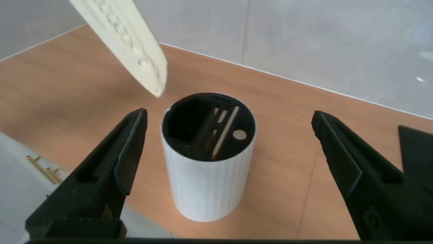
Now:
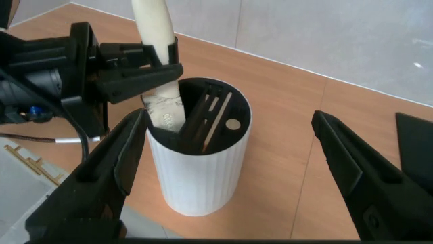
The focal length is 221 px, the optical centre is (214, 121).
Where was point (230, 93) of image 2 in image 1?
[237, 107]
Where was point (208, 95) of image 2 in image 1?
[217, 109]
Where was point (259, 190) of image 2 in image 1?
[265, 200]
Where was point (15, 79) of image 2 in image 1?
moved
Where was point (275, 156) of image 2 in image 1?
[279, 167]
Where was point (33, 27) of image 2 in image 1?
[54, 45]
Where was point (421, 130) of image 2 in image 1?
[424, 143]
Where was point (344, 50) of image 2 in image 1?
[345, 66]
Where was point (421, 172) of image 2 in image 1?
[425, 184]
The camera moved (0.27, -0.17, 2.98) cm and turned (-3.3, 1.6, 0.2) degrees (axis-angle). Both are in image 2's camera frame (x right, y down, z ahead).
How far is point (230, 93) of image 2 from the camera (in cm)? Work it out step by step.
Same point in image 1: (237, 107)
Lens distortion: small
Corrected for the turn = (237, 107) rotated by (3.3, -1.6, -0.2) degrees = (231, 94)
Shift in x = 231 - 230 = 1 px, too small to triangulate
Depth ~ 32.8 cm
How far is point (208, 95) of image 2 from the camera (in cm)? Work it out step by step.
Same point in image 1: (217, 109)
Lens distortion: small
Corrected for the turn = (217, 109) rotated by (3.3, -1.6, -0.2) degrees = (211, 96)
Shift in x = 211 - 208 = 3 px, too small to triangulate
Depth ~ 33.3 cm
